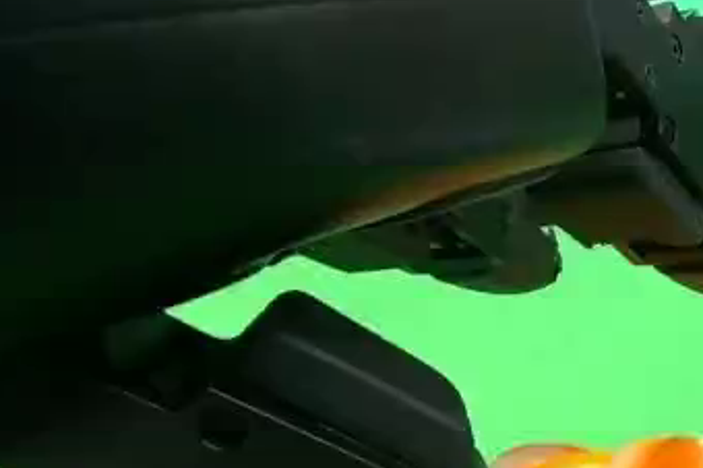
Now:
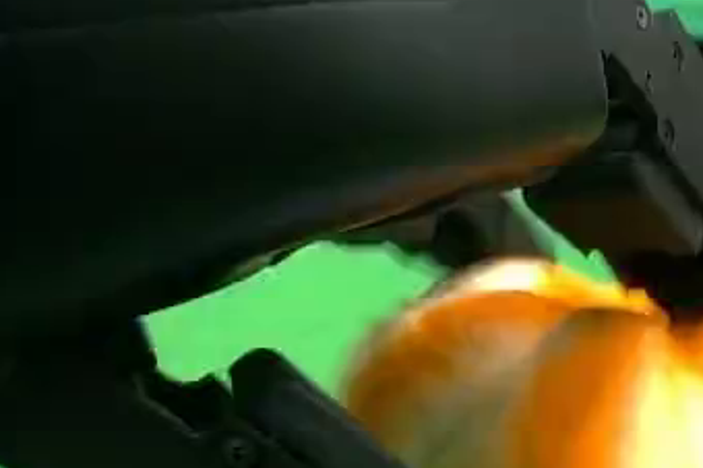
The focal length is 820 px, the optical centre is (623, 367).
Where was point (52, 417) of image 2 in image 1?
on the gripper
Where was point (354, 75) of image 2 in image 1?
on the gripper
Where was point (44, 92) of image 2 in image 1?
on the gripper
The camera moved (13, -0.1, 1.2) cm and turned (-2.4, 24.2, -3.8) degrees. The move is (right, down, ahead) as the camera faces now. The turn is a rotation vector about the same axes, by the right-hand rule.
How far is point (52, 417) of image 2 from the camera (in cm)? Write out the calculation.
Match in image 1: it moves with the camera, so can't triangulate
Depth by eye ~ 6.9 cm
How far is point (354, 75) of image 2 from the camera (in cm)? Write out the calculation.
Match in image 1: it moves with the camera, so can't triangulate
Depth by eye ~ 6.4 cm
